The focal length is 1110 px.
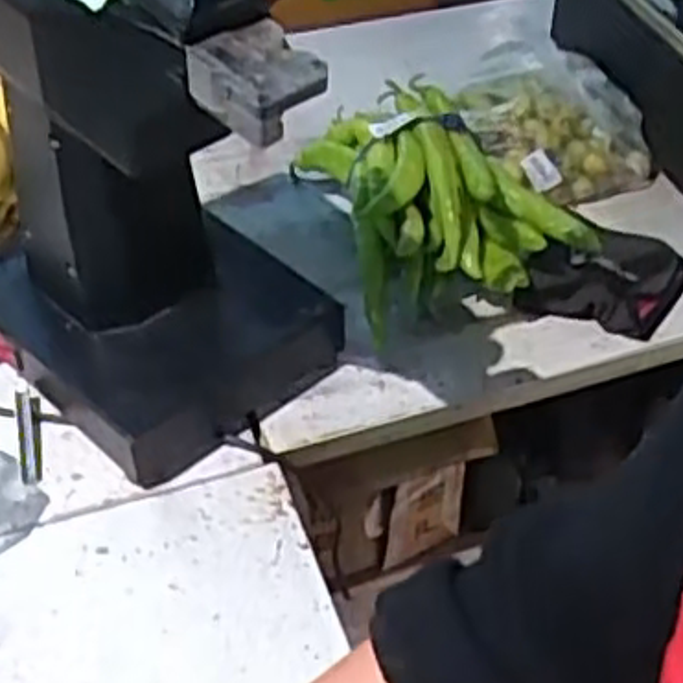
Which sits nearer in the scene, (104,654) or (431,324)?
(104,654)

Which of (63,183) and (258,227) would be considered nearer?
(63,183)

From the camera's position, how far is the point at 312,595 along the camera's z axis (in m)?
0.774

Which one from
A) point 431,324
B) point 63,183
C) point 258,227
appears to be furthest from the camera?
point 258,227

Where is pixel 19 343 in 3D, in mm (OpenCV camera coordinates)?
(-252, 2, 894)

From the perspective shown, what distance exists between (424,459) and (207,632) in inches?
10.82

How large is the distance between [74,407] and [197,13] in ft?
1.232

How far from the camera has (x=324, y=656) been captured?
0.747m

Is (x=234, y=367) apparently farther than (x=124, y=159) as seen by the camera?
Yes

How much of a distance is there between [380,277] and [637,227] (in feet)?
0.858

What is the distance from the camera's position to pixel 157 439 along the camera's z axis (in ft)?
2.769

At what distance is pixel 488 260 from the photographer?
96.1 cm

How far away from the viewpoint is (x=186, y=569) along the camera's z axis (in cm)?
79.1

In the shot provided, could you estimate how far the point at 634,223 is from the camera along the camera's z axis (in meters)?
1.031

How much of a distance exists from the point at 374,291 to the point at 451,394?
0.385 ft

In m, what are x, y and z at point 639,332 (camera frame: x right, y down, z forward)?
(0.253, -0.008, 0.929)

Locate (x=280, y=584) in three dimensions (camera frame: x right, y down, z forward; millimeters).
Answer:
(-42, 171, 785)

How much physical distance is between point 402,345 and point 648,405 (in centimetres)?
34.7

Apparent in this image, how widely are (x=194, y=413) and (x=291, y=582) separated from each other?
6.23 inches

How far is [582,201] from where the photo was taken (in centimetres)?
103.8

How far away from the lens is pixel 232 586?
0.782m

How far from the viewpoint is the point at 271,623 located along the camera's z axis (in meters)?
0.765

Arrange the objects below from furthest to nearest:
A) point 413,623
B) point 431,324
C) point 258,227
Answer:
point 258,227 → point 431,324 → point 413,623
